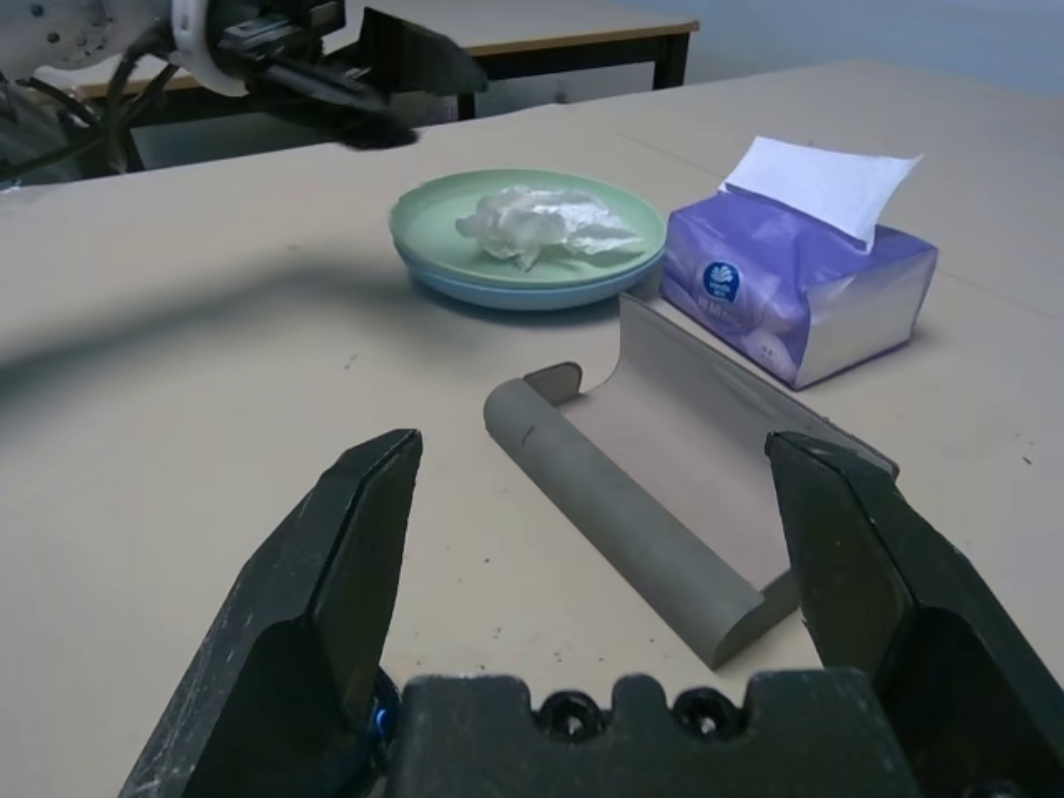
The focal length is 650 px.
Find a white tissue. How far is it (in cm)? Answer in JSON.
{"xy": [843, 190], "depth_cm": 34.6}
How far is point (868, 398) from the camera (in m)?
0.34
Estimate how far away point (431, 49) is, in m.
0.32
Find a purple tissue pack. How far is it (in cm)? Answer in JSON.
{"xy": [810, 300], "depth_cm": 32.1}
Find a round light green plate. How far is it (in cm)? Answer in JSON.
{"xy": [426, 211], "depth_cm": 47.4}
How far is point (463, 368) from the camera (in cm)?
35.5
